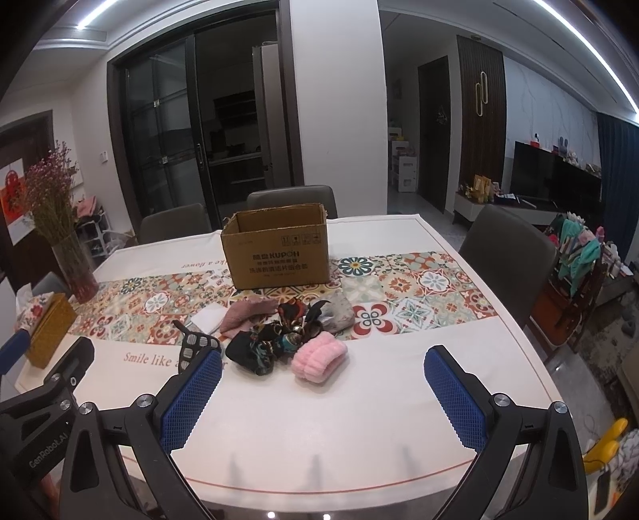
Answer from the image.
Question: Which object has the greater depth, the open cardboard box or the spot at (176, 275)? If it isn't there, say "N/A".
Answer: spot at (176, 275)

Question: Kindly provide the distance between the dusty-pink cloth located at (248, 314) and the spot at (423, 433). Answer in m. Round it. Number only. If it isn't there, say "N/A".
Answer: 0.37

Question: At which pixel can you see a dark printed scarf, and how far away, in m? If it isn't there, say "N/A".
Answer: (298, 316), 0.46 metres

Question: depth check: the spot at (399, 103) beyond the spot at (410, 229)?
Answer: Yes.

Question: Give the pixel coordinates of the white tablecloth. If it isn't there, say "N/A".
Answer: (320, 432)

